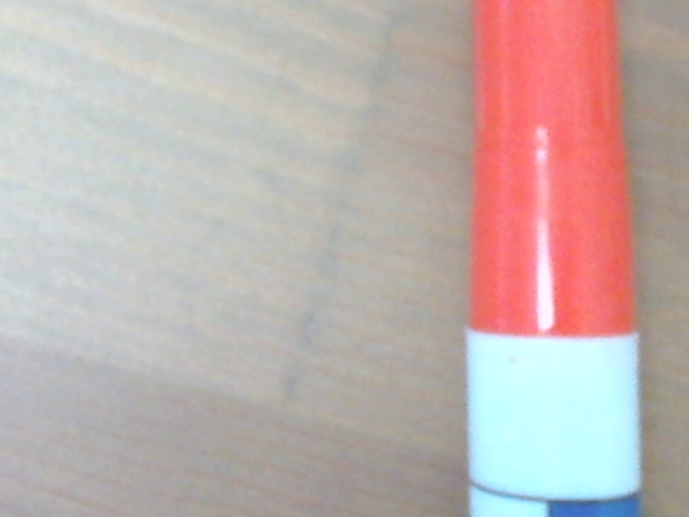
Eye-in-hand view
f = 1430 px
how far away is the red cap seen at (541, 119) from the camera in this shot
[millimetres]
around 137mm

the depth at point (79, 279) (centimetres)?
around 14.7cm

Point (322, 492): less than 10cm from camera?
no

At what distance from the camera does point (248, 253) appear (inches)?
around 5.8in

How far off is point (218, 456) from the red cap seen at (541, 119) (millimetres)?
around 48mm

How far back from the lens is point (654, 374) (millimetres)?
around 154mm

